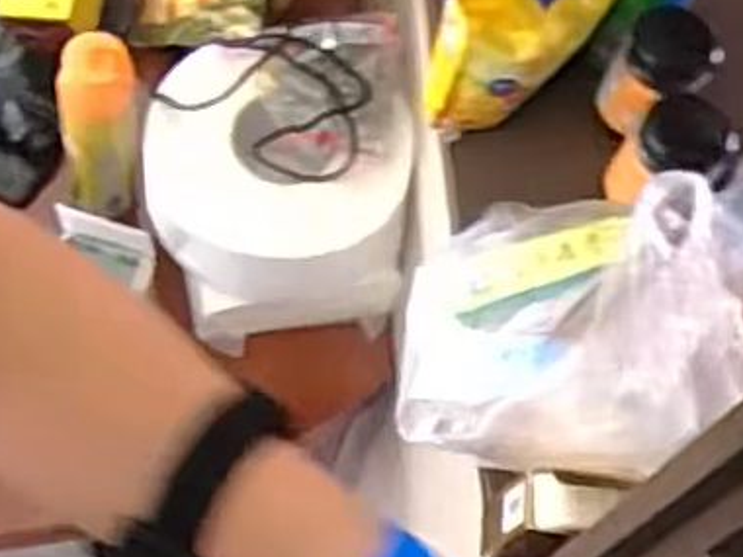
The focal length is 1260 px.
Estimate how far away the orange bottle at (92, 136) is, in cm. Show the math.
Edge pixels: (97, 31), (97, 214)
Physical span ≈ 16.0 cm
Apparent span = 214 − 31 = 183 px
Depth = focal length × physical span / apparent span = 1260 × 16.0 / 183 = 110.2 cm
